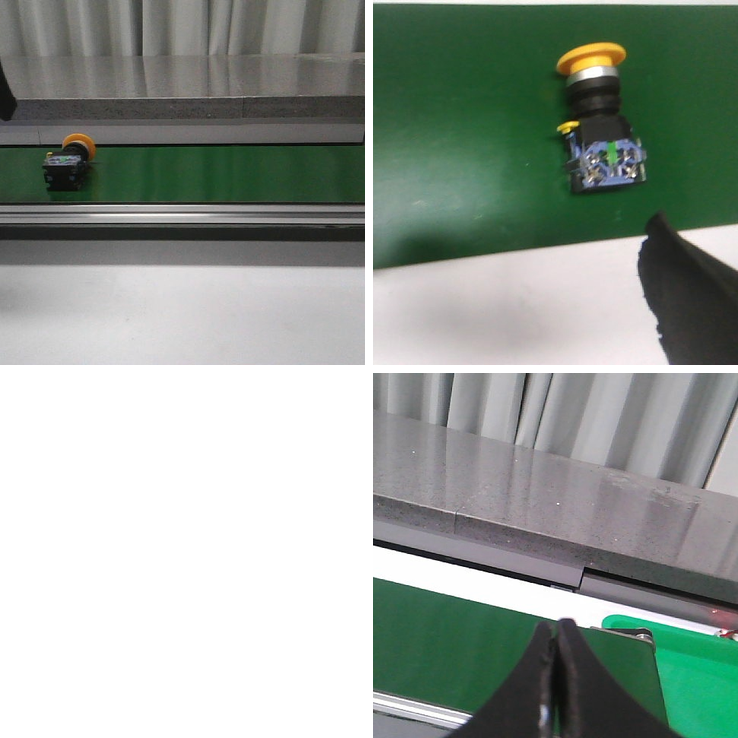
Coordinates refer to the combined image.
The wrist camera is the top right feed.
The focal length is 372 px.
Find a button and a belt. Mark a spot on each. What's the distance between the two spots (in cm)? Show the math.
Button: at (600, 126), depth ~ 21.2 cm
Belt: at (417, 115), depth ~ 21.7 cm
Gap across the image ~ 10.5 cm
Depth gap = 21.7 - 21.2 = 0.5 cm
Straight-line distance = sqrt(gap across the image**2 + depth gap**2) = sqrt(10.5**2 + 0.5**2) = 10.5 cm
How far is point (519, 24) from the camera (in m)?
0.241
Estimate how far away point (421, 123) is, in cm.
21.6
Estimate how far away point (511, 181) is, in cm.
21.9
